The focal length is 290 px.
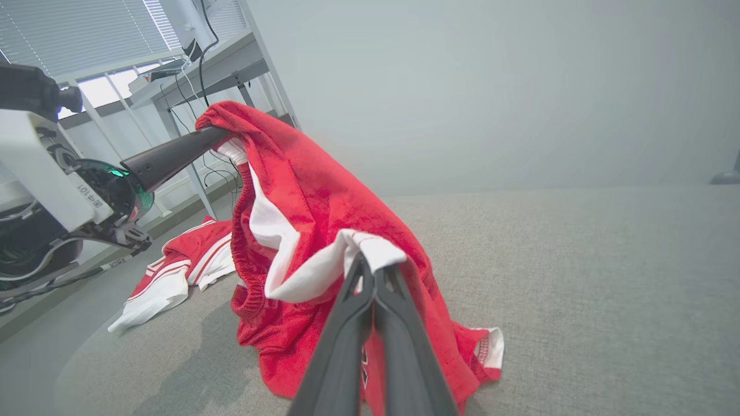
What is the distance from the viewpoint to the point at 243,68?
3.172 feet

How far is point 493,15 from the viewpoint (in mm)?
495

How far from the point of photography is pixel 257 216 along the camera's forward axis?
21.0 centimetres

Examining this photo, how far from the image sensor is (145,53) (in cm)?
208.4

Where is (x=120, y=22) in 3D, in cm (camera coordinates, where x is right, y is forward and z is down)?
(-179.1, 194.2, -151.1)

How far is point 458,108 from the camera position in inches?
24.26

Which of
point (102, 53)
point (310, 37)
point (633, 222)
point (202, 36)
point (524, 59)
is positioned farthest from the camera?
point (102, 53)

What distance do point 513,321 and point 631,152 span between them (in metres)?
0.523

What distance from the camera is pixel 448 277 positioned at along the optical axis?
269 millimetres

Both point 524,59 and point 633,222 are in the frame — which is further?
point 524,59

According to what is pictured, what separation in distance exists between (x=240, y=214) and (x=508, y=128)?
1.859 ft

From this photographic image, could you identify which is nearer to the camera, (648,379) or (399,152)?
(648,379)

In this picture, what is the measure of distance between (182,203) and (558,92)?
7.988 feet

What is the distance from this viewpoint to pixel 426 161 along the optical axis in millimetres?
729

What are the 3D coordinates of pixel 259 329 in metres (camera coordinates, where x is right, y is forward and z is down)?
(-0.094, 0.245, 0.083)

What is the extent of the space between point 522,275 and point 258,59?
1.002 m

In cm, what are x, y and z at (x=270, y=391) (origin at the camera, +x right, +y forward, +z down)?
(-8.1, 23.1, 12.9)

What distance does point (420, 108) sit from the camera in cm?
65.8

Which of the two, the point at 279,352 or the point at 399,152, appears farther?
the point at 399,152

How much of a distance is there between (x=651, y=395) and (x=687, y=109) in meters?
0.546

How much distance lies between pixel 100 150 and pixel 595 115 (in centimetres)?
252.4

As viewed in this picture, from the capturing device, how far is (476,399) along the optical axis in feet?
0.574

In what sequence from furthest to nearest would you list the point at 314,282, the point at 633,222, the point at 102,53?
the point at 102,53
the point at 633,222
the point at 314,282
